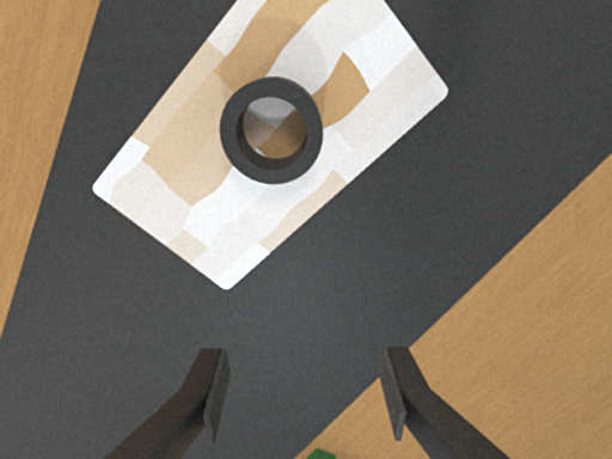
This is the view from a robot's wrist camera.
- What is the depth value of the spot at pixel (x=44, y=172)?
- approximately 119.3 centimetres
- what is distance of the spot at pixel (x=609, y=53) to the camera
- approximately 37.2 centimetres
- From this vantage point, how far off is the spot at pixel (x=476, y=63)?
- approximately 37.6 centimetres
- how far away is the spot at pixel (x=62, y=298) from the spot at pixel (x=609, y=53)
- approximately 77.8 centimetres
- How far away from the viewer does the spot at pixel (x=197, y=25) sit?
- approximately 35.9 centimetres
